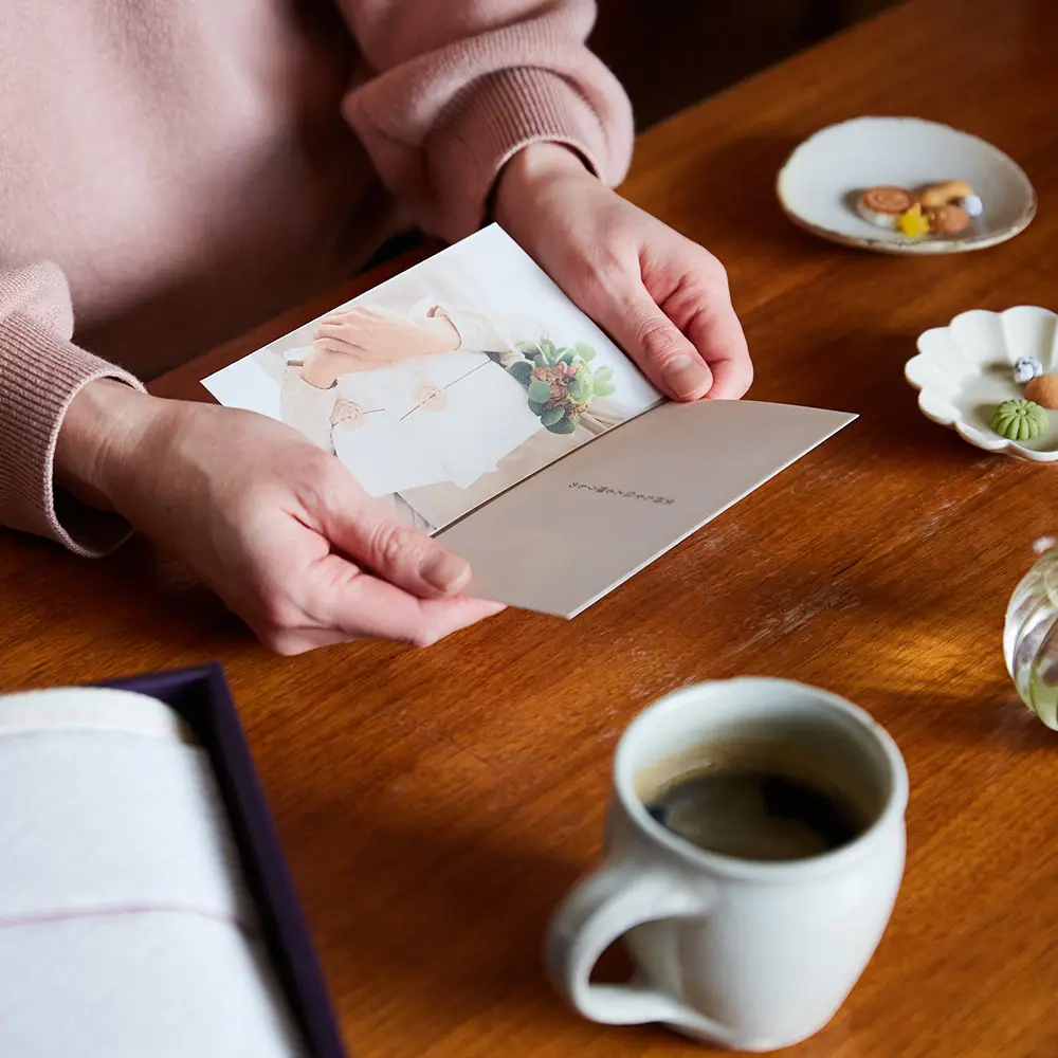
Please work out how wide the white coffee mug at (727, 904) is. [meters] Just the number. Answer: 0.100
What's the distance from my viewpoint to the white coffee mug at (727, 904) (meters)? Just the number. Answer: 0.503
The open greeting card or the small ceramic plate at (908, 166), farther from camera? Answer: small ceramic plate
